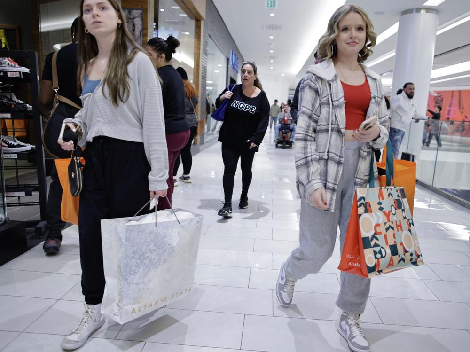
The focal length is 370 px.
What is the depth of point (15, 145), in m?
3.256
